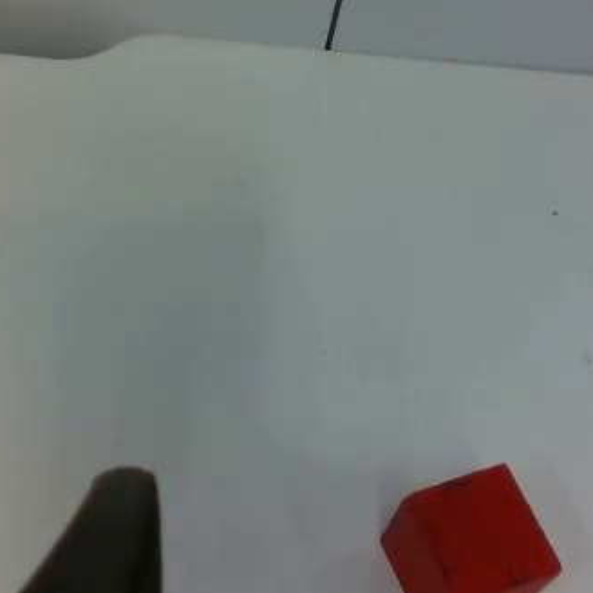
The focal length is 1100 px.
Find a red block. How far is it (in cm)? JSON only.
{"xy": [469, 550], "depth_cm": 45.3}
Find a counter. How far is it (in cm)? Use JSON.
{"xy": [447, 290], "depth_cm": 59.5}
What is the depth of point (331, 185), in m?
0.63
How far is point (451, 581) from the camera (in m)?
0.45
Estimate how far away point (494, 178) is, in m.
0.65
